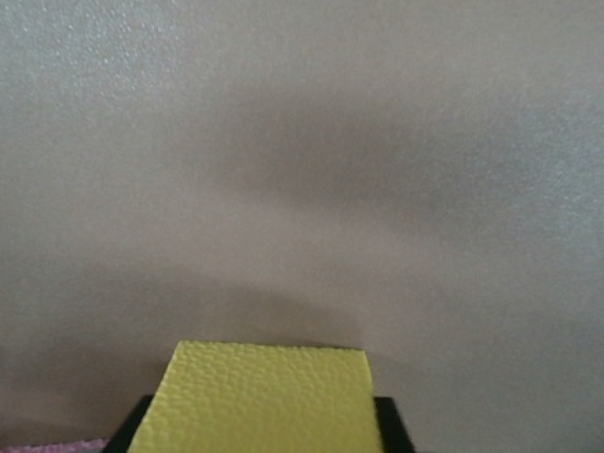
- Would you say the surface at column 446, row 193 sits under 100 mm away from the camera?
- No.
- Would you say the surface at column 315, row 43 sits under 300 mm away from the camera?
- Yes.
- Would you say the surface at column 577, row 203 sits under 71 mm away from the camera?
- No.
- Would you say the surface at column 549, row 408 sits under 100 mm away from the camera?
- No.
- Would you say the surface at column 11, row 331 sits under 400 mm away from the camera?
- Yes.
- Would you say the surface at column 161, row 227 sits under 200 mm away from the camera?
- Yes.
